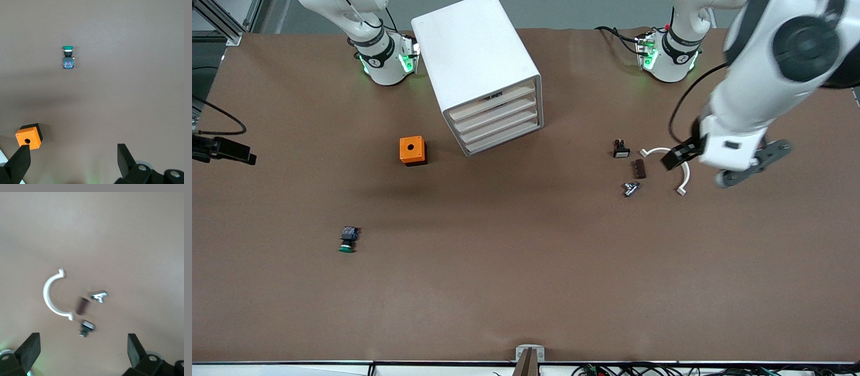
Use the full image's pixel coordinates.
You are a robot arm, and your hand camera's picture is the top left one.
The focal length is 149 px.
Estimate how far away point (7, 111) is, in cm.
59.6
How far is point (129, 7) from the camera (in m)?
0.499
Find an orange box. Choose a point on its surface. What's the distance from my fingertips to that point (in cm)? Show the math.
Where the fingertips would meet: at (73, 146), depth ≈ 16.4 cm
Orange box: at (29, 137), depth ≈ 56.0 cm
Ahead = object depth − fingertip depth = 56.0 − 16.4 = 39.6 cm
Right of the fingertips ≈ -19.4 cm
Down from the fingertips ≈ 11.0 cm
Straight-line distance = √(ahead² + right² + down²) = √(39.6² + (-19.4)² + 11.0²) = 45.4 cm
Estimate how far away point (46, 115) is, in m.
0.603
